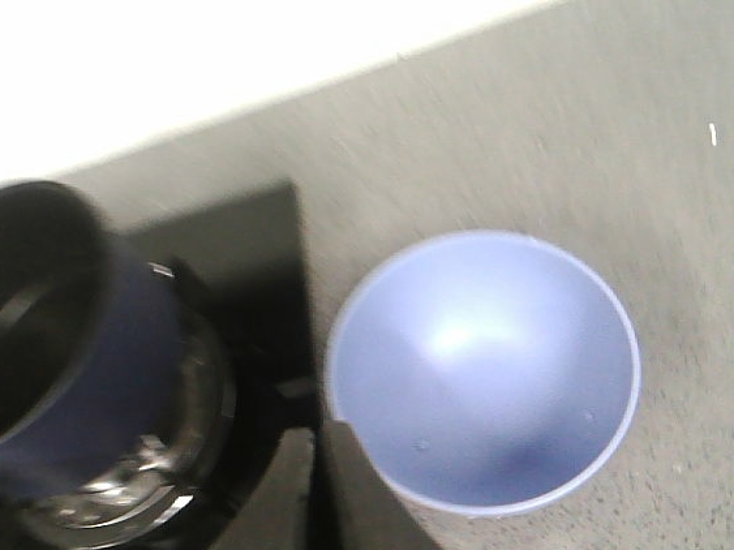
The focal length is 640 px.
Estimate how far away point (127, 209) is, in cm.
56.5
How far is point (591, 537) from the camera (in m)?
0.325
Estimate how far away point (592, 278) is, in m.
0.315
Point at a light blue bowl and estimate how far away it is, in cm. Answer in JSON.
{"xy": [483, 365], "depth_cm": 38.1}
